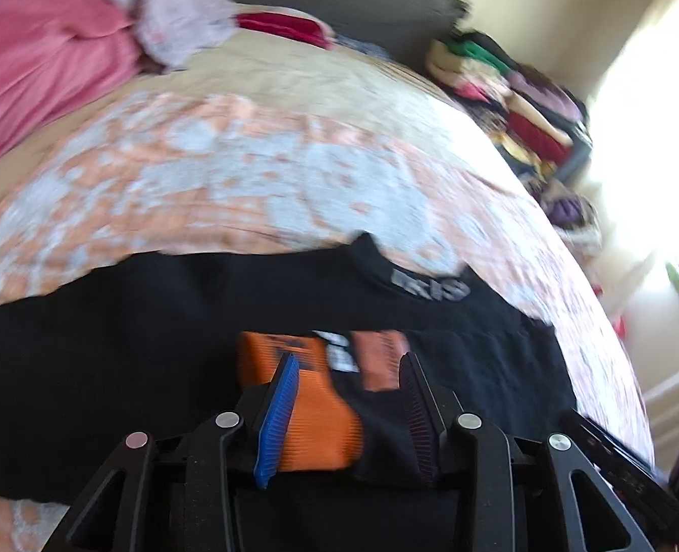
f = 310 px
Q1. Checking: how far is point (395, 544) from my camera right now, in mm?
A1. Roughly 131 millimeters.

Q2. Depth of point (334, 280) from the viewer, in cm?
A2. Roughly 24.2 centimeters.

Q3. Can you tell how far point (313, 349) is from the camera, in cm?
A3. Roughly 18.8 centimeters.

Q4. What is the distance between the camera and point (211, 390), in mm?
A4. Roughly 158 millimeters.

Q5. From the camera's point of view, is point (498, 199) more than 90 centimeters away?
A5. No.

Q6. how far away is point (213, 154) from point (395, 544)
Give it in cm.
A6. Roughly 39.5 centimeters.

